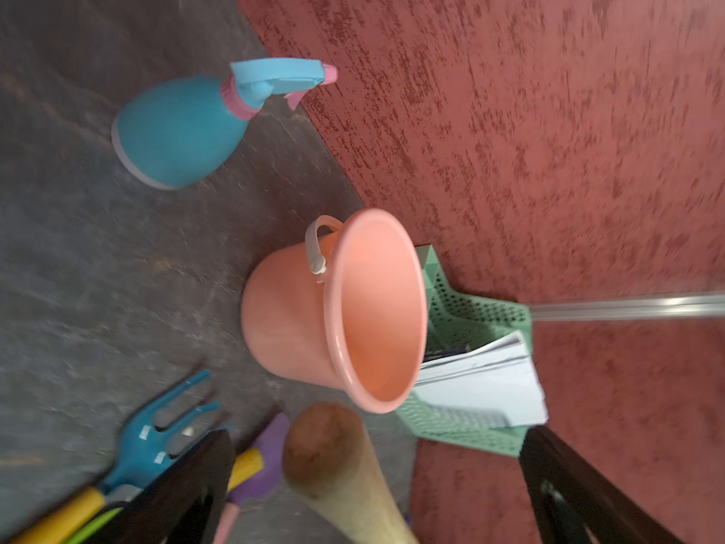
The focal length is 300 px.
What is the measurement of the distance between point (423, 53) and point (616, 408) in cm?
76.3

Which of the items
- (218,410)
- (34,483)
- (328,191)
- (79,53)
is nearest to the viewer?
(34,483)

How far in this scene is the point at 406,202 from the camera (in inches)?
26.43

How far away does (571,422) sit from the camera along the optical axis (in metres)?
0.664

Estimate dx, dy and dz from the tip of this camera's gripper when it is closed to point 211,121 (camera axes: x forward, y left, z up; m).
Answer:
(0.164, 0.129, 0.167)

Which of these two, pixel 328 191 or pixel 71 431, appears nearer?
pixel 71 431

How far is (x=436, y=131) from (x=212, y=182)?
365mm

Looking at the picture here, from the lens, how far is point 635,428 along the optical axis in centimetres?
60.3

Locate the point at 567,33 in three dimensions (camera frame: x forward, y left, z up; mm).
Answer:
(372, -261, 283)

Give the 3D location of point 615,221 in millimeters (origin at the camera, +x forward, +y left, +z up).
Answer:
(557, -482, 90)

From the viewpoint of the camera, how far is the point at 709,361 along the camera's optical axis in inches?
23.60

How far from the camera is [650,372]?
0.639m

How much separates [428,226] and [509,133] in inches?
10.42

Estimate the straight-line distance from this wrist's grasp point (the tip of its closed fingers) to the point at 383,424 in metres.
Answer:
0.621

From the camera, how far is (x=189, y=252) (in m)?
0.354

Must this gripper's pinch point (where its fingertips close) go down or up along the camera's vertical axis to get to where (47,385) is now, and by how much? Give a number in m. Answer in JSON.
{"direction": "down", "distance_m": 0.034}

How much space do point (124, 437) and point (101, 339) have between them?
85 mm

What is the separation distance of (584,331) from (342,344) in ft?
2.481

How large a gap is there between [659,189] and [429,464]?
0.726m

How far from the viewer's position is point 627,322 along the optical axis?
712mm

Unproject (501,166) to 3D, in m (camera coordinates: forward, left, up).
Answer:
(0.538, -0.252, 0.178)

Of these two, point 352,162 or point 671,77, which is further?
point 352,162

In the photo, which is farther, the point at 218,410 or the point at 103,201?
the point at 218,410

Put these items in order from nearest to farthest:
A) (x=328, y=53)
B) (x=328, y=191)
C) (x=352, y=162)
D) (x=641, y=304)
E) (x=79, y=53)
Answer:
(x=79, y=53) < (x=328, y=53) < (x=328, y=191) < (x=352, y=162) < (x=641, y=304)

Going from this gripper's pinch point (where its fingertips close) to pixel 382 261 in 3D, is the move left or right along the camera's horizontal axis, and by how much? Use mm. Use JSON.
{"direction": "right", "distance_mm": 25}

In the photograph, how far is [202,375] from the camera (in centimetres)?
35.1

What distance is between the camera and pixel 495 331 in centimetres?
79.3
